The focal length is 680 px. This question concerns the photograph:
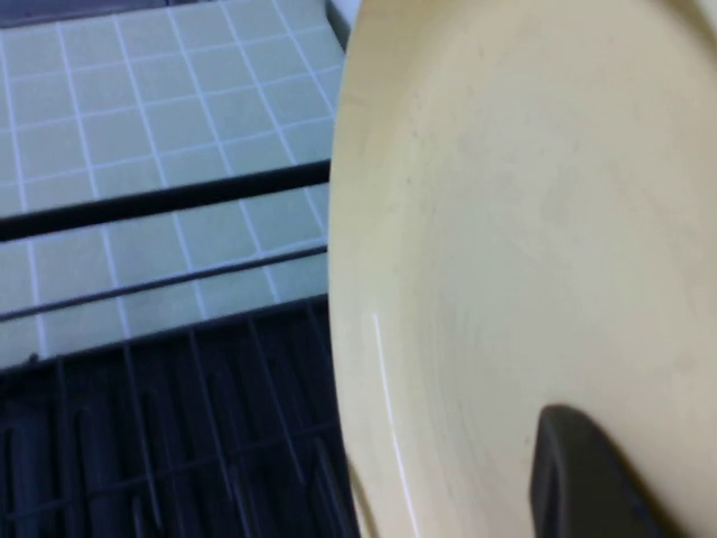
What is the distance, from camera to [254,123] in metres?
0.427

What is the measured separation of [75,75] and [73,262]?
0.155 metres

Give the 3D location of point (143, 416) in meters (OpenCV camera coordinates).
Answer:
(-0.094, 0.058, 0.301)

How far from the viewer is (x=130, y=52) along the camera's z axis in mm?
462

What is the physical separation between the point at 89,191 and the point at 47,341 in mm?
100

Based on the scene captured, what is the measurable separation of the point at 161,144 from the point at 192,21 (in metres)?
0.121

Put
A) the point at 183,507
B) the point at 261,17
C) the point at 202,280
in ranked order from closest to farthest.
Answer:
the point at 183,507 → the point at 202,280 → the point at 261,17

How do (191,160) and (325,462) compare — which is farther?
(191,160)

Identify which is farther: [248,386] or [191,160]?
[191,160]

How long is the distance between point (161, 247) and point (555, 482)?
30.4 cm

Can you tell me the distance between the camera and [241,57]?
1.514ft

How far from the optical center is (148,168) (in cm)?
40.3

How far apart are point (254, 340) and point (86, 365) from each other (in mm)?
77

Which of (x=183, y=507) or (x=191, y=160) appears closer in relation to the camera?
(x=183, y=507)

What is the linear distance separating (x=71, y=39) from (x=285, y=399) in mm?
315

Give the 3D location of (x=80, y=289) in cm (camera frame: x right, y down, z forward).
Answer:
(-14.2, 0.3, 35.2)

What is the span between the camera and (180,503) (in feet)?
0.923

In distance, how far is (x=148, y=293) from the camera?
35.3 centimetres

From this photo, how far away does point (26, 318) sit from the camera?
340mm

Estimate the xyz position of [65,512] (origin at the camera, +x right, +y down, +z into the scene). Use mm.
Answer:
(-117, 92, 276)

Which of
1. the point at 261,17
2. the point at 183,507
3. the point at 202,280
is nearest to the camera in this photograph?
the point at 183,507

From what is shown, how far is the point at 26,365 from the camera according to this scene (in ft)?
1.025

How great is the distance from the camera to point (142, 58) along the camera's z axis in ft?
1.505
